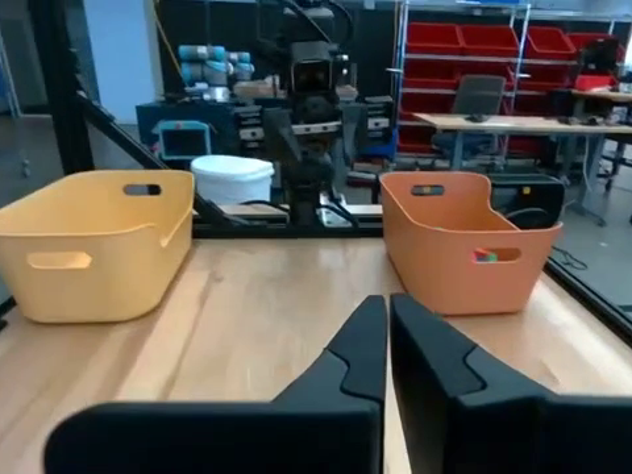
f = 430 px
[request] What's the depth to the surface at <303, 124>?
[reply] 48.9 cm
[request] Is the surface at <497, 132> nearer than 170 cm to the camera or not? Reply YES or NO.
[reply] NO
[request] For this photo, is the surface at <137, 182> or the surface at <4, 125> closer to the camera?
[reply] The surface at <137, 182>
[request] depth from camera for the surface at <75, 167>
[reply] 69.7 cm
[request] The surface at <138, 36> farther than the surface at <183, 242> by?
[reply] 359.9 cm
